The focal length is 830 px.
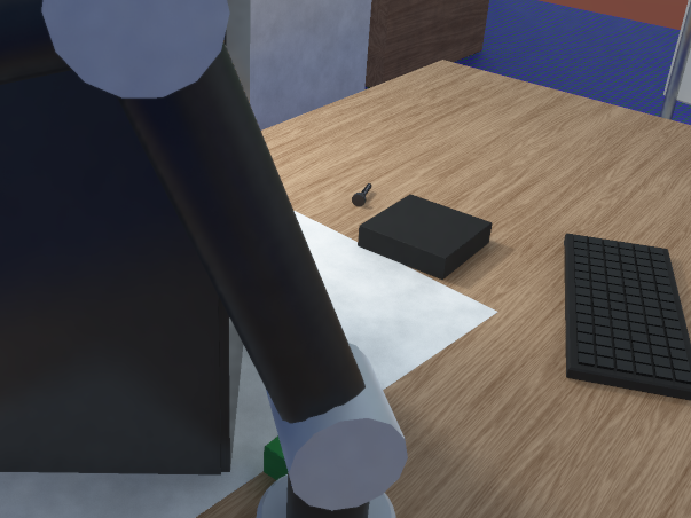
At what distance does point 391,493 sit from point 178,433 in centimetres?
18.3

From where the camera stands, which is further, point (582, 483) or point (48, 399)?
point (582, 483)

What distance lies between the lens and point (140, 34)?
0.37 meters

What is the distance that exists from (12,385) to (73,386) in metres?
0.05

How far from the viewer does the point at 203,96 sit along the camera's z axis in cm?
40.7

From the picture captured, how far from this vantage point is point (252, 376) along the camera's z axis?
0.81m

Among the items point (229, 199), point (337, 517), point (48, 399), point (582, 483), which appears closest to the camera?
point (229, 199)

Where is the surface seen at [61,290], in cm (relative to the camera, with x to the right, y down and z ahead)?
(-20.5, 2.3, 59.6)

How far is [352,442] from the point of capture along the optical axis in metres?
0.53

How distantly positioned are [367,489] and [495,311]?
1.391ft

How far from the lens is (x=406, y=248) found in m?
1.00

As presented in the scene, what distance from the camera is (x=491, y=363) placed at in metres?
0.85

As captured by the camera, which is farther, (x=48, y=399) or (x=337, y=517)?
(x=48, y=399)

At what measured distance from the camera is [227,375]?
646mm

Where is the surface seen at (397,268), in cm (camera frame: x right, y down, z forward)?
(6.3, 1.2, 100.7)

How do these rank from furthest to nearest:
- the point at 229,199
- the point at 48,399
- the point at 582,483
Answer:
the point at 582,483 → the point at 48,399 → the point at 229,199

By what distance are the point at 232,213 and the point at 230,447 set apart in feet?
1.03

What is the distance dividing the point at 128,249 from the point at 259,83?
1105 mm

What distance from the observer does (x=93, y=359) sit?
2.062 ft

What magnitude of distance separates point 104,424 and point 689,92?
63.54 inches

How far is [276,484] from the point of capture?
643 millimetres

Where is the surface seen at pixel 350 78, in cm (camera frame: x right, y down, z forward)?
(1.0, -40.9, 188.2)
